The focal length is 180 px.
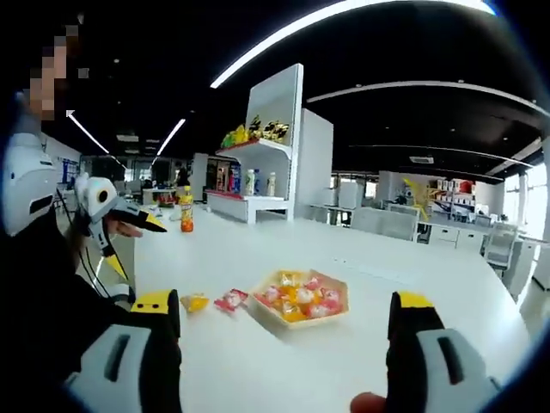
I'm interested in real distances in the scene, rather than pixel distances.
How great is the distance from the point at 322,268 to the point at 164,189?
5715mm

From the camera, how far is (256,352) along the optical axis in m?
0.20

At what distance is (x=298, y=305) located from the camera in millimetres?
296

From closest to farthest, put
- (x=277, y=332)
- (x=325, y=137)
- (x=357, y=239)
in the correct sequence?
(x=277, y=332)
(x=357, y=239)
(x=325, y=137)

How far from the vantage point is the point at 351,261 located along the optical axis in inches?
23.53

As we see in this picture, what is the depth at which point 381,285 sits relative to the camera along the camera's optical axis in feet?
1.35

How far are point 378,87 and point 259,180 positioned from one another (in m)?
2.42

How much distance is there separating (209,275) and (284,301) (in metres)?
0.22

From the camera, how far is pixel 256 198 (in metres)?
1.11

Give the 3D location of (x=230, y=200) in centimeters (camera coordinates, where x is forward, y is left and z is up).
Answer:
(122.7, 36.2, 5.0)

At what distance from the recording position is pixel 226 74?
75.99 inches

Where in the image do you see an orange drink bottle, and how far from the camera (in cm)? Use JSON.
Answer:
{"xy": [186, 211], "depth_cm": 75.8}

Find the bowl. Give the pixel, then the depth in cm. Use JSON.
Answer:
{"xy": [296, 323], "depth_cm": 24.5}

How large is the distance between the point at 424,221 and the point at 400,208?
40.9cm

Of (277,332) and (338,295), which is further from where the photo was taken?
(338,295)

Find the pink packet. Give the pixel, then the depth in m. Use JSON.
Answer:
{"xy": [231, 299], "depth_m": 0.301}

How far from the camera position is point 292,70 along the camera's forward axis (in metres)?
1.22

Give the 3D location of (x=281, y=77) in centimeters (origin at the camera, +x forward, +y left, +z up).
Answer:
(132.8, 1.1, 117.3)

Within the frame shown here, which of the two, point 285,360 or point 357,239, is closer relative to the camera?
point 285,360

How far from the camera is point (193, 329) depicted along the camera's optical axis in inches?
8.75
